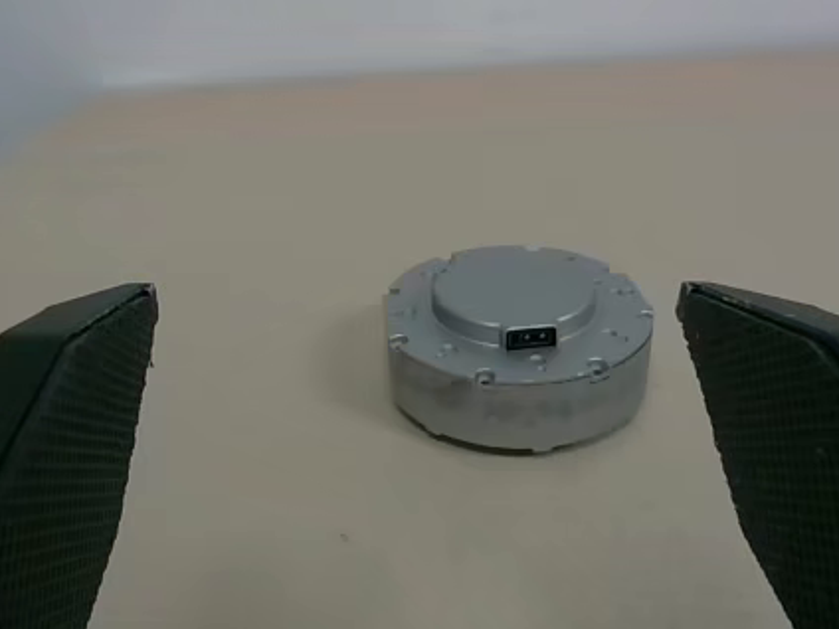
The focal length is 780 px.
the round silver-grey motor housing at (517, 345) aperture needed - 7.7 centimetres
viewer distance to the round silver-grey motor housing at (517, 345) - 22.9 centimetres
